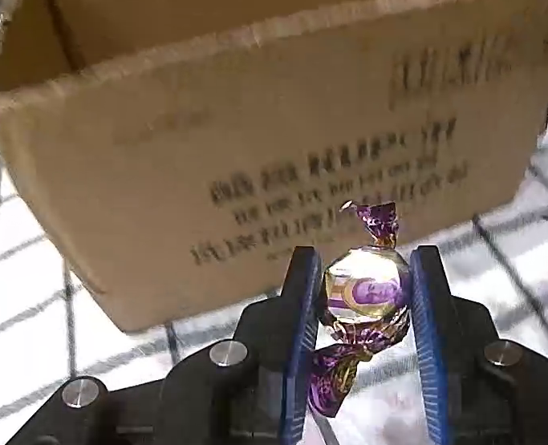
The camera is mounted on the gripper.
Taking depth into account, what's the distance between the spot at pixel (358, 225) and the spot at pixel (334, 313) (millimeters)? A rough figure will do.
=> 118
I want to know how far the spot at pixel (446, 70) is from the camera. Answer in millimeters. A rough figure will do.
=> 166
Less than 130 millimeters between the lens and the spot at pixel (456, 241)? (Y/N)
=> N
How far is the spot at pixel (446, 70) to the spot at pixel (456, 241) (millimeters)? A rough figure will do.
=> 123
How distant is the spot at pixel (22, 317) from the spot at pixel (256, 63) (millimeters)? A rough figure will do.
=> 214
